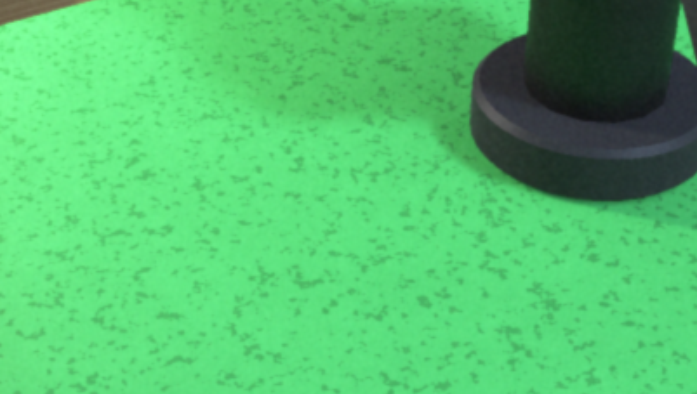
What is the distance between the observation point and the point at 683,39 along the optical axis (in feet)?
3.060

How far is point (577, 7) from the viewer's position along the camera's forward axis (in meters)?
0.752

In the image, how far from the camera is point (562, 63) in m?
0.775

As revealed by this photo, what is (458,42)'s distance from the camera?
92.6 cm

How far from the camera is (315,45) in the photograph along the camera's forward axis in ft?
3.022

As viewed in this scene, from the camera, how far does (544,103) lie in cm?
79.8

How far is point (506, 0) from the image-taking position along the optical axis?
0.973 meters

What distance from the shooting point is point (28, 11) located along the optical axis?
7.666 feet

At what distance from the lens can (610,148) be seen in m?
0.766
